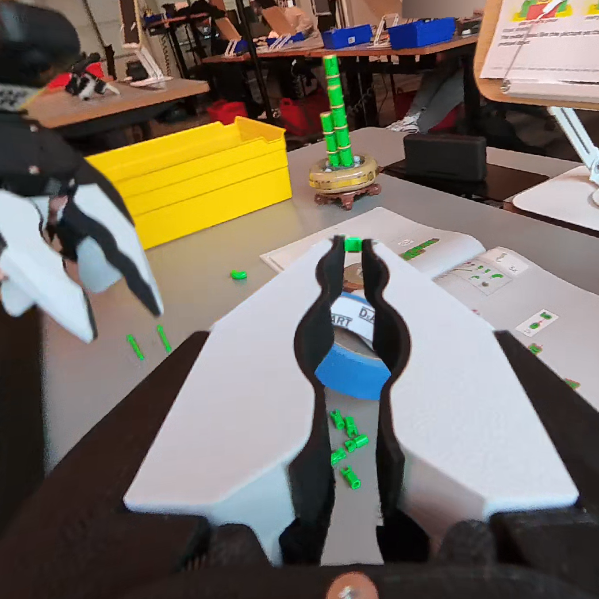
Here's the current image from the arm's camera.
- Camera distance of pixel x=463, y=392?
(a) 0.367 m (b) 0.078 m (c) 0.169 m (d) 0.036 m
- b
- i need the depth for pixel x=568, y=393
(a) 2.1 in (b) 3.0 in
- b
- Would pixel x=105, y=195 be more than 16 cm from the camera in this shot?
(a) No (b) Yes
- b
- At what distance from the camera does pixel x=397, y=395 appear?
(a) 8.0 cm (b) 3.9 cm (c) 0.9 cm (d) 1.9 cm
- a
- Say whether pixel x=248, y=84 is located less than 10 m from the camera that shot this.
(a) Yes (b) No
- a
